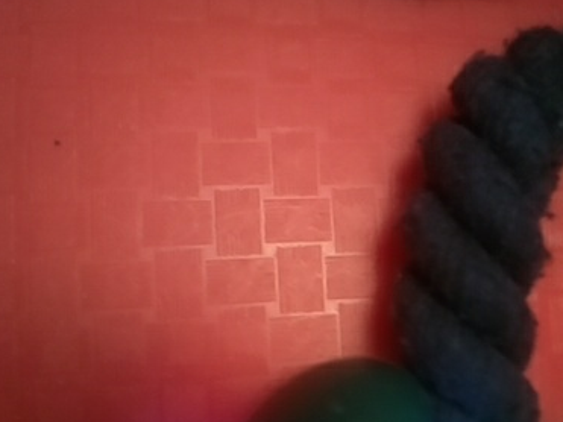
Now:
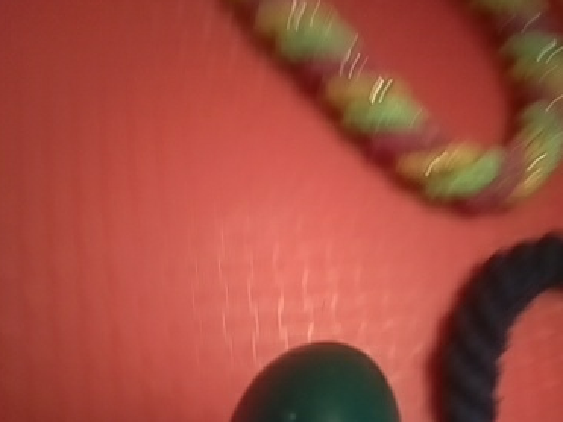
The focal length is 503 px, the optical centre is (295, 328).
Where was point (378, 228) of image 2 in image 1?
out of view
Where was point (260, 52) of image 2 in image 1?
out of view
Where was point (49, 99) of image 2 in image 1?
out of view
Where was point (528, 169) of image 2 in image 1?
out of view
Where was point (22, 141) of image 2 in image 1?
out of view
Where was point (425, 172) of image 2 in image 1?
out of view
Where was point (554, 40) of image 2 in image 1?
out of view
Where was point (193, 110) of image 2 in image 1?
out of view
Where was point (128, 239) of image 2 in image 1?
out of view
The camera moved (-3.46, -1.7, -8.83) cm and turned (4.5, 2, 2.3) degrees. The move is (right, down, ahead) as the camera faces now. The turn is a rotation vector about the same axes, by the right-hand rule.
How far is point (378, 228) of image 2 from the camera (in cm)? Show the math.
Same point in image 1: out of view, so can't triangulate
Depth: about 16.1 cm
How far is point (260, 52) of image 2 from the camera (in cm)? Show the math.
Same point in image 1: out of view, so can't triangulate
Depth: about 16.1 cm
